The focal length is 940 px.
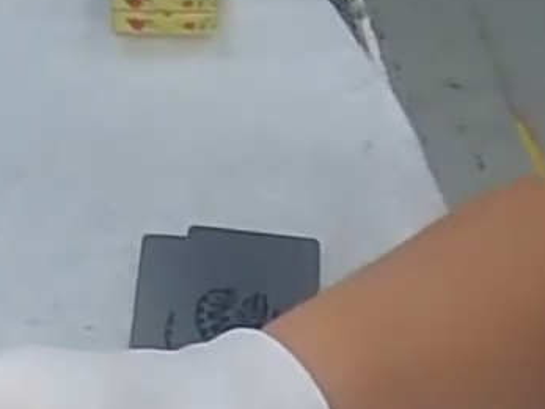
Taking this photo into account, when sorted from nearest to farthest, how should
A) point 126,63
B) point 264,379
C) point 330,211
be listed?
point 264,379, point 330,211, point 126,63

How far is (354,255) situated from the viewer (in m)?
0.39

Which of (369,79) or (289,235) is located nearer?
(289,235)

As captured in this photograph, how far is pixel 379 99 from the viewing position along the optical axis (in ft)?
1.47

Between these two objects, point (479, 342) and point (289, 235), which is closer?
point (479, 342)

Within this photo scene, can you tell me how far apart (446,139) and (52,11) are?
1117 mm

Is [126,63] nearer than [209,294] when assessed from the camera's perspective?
No

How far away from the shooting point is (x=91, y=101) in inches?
17.12

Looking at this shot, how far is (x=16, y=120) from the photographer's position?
1.375 ft

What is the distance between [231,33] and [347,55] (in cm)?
5.9

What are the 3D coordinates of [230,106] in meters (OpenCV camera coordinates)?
(-0.020, -0.046, 0.439)

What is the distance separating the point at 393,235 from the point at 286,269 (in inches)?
2.12

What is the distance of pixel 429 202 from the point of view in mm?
418

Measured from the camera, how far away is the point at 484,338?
291mm

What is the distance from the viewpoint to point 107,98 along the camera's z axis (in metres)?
0.44

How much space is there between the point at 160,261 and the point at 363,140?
4.48 inches

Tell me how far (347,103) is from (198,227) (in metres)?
0.10

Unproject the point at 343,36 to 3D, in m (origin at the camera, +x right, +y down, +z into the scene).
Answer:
(0.036, -0.085, 0.481)

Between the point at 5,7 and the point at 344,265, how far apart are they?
0.22 meters

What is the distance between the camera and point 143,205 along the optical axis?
393mm

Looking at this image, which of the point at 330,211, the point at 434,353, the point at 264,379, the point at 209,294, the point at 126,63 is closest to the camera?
the point at 264,379

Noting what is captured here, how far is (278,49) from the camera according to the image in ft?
1.54

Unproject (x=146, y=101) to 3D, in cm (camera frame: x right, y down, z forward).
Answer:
(-5.9, -4.8, 43.5)
